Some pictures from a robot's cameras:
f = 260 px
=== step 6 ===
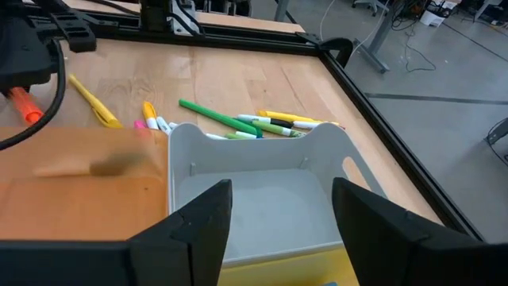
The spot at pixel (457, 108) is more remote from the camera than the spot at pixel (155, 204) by 85.7 inches.
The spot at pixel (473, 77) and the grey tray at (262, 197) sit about 154.0 inches from each other.
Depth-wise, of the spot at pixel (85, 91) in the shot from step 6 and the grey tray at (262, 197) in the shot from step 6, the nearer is the grey tray at (262, 197) in the shot from step 6.
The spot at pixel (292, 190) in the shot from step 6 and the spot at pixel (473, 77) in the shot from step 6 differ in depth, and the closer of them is the spot at pixel (292, 190) in the shot from step 6.
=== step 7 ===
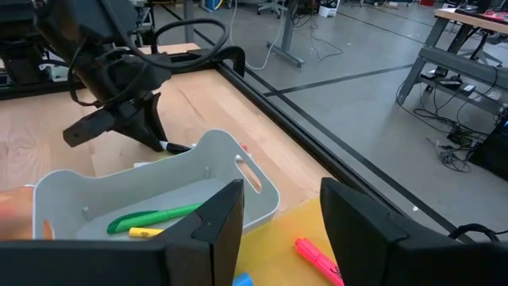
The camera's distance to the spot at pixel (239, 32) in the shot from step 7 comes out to 139.8 inches.
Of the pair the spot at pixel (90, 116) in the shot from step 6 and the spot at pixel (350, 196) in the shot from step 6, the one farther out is the spot at pixel (90, 116) in the shot from step 6.
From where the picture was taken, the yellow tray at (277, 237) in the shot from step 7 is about 10.2 inches away.
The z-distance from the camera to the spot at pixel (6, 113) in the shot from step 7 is 16.4 inches.
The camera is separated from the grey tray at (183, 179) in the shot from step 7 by 13.0 inches.
